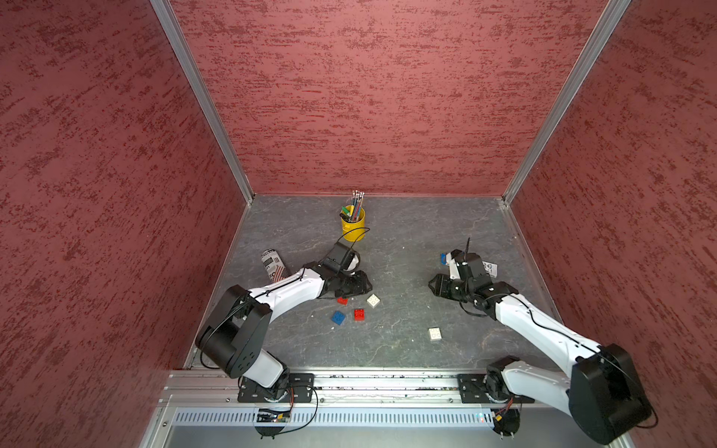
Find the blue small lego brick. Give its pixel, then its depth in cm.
(338, 317), 87.3 cm
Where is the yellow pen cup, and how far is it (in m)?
(353, 232), 1.021 m
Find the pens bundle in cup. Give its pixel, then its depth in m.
(351, 214), 1.018 m
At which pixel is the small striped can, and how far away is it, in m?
(275, 267), 0.962 m
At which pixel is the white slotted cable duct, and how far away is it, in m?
(227, 417), 0.716 m
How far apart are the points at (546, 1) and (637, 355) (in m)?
0.939
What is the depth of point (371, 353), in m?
0.817
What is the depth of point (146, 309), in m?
0.688
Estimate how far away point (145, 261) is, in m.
0.682
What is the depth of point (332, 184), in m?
1.225
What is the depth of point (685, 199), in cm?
57.3
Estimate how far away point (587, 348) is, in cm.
44.6
